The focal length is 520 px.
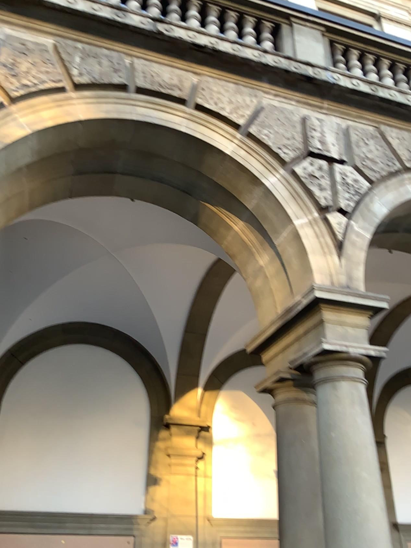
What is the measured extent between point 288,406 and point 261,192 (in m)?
1.75

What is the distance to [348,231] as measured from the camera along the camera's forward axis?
421 cm

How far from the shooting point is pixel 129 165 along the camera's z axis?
4586 mm

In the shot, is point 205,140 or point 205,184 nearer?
point 205,140

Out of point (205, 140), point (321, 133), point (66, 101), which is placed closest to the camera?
point (66, 101)

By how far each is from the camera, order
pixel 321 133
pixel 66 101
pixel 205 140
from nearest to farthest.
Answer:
pixel 66 101, pixel 205 140, pixel 321 133

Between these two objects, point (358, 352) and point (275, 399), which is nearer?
point (358, 352)

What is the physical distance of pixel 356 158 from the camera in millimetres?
4581

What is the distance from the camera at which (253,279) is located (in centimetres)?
480

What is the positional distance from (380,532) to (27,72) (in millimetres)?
3931

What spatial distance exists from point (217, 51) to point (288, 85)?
0.71m

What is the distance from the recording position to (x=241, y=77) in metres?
4.59

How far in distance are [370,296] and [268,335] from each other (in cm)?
104

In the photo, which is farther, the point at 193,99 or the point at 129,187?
the point at 129,187

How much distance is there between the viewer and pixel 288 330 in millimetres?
4214

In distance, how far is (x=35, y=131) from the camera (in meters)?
3.72

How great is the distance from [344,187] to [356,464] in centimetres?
226

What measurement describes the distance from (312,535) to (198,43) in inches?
155

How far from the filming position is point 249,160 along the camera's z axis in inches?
166

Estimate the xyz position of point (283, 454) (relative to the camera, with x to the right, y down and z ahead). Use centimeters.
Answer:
(61, 141, 403)

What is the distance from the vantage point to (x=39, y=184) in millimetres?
4381

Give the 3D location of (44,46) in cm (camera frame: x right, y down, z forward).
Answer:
(-125, -178, 403)

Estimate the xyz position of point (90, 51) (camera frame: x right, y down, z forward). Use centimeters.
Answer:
(-92, -179, 415)
